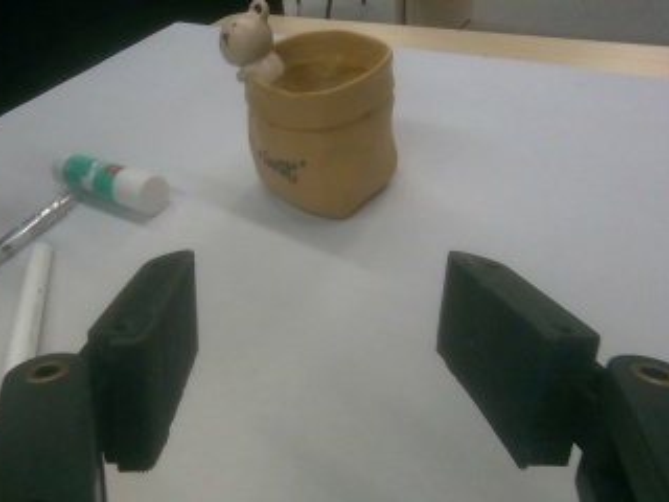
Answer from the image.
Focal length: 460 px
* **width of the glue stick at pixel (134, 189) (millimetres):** 22
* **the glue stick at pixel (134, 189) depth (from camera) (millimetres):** 280
